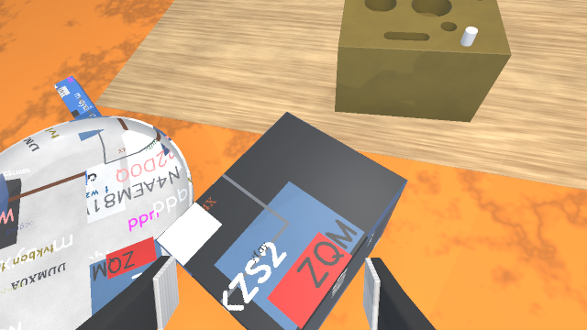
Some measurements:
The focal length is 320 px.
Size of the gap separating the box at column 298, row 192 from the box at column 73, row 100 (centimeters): 22.2
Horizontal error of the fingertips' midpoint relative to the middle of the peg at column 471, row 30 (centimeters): 23.3
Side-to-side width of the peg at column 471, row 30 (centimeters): 0.9
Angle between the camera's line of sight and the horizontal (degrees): 58
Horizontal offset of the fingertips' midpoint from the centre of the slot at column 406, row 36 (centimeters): 22.1
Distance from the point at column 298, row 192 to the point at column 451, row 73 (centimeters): 18.0
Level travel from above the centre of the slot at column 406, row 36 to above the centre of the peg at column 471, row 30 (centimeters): 4.5
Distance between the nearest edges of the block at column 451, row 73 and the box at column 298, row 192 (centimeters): 9.1
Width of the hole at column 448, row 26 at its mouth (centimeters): 1.3
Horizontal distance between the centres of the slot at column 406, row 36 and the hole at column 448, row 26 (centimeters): 3.7
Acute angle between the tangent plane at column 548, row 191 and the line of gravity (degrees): 90
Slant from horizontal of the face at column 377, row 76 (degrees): 90
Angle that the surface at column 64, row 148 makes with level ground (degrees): 29
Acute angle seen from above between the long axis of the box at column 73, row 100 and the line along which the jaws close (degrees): 48
